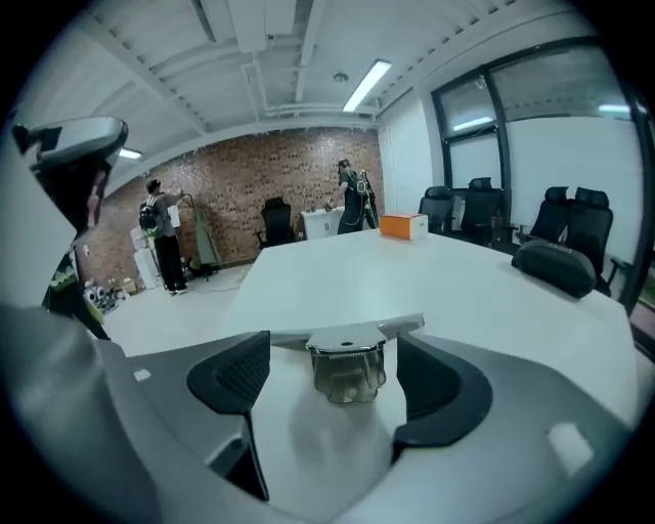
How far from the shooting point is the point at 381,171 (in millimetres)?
2888

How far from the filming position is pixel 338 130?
97.72 inches

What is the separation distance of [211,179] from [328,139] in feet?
7.485

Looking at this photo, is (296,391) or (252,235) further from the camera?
(252,235)

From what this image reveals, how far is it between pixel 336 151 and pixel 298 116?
3.215ft

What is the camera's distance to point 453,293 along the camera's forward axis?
6.87 inches

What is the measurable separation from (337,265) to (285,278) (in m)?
0.113

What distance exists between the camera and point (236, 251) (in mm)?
2728

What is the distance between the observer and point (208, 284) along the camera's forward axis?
2.152m

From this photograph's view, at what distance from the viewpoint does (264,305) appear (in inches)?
8.84

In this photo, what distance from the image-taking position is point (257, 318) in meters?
0.194

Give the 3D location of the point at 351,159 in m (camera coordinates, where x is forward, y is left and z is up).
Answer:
(2.705, -0.440, 1.962)

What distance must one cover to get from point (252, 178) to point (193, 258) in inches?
72.77

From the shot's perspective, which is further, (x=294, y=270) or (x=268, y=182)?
(x=268, y=182)

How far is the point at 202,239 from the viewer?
2116 mm

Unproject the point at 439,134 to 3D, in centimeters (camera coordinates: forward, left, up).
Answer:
(160.4, -162.4, 183.3)

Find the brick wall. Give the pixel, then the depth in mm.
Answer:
(319, 172), 2656 mm

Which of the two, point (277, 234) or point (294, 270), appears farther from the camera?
point (277, 234)
